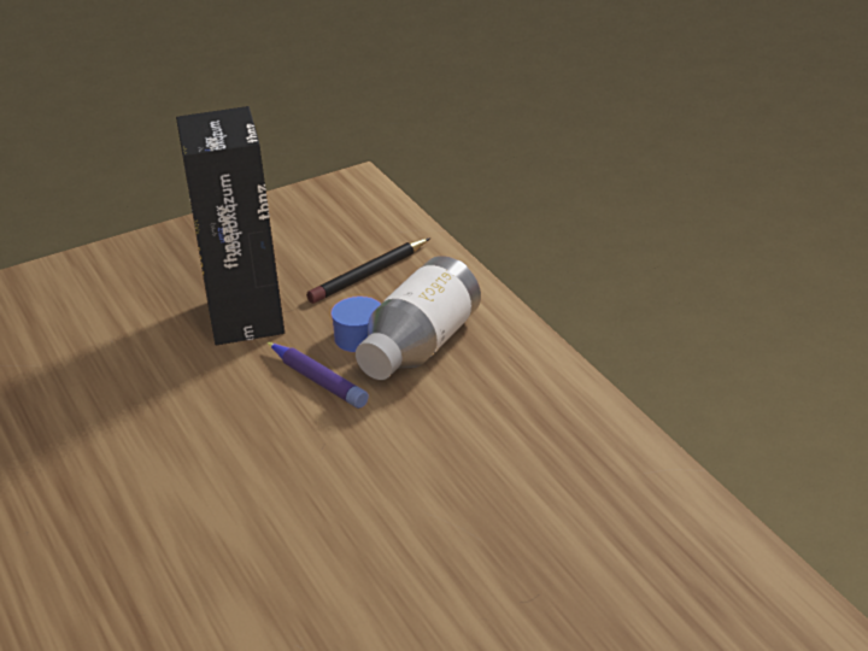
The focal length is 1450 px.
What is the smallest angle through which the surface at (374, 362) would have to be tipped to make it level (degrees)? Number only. 90
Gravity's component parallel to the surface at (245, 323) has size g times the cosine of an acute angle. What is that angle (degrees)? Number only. 0
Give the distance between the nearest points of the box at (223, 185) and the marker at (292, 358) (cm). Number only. 1.6
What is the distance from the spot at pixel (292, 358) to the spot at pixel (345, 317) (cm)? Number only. 5.0
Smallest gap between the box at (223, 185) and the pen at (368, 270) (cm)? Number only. 2.2
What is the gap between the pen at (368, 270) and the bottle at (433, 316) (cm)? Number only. 6.2
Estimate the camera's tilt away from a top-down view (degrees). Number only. 55
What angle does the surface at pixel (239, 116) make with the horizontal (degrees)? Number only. 0
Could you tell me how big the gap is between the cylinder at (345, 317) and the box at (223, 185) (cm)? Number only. 3.8
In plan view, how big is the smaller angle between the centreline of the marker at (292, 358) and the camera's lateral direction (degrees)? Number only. 45
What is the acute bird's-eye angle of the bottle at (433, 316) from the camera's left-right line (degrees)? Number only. 59
